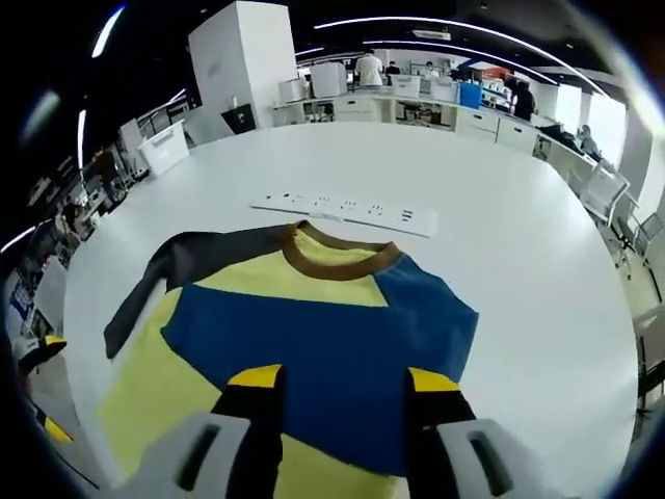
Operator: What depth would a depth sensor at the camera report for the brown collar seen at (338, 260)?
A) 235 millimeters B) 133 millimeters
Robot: A)
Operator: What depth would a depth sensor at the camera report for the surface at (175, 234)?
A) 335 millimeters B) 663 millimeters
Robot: A)
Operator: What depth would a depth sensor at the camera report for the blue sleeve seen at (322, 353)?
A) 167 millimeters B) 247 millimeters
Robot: A)
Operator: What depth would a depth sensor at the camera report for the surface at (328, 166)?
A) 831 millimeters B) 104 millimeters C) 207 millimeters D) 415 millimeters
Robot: D)
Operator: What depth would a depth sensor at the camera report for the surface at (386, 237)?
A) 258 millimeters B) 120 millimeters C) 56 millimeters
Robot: A)
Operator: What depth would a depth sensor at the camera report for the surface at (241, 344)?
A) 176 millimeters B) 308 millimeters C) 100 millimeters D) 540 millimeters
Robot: A)
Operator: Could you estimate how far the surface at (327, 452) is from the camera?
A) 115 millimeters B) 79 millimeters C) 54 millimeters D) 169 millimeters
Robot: A)
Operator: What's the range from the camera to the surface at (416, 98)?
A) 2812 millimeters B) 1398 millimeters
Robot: B)
